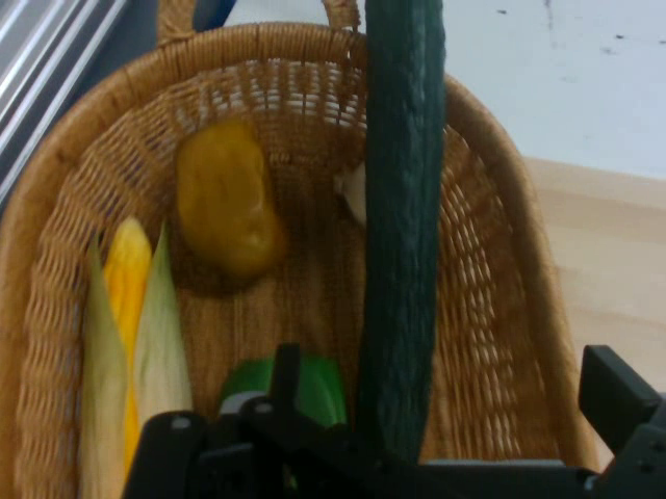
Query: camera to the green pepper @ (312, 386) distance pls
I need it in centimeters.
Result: That's 31.9 cm.
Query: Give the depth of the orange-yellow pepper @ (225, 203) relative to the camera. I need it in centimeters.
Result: Around 33.1 cm.
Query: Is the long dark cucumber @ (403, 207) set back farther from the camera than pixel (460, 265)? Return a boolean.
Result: false
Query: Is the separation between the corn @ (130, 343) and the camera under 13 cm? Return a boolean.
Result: false
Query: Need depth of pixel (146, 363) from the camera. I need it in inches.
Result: 12.3 in.
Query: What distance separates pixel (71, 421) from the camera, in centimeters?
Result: Close to 31.4 cm.
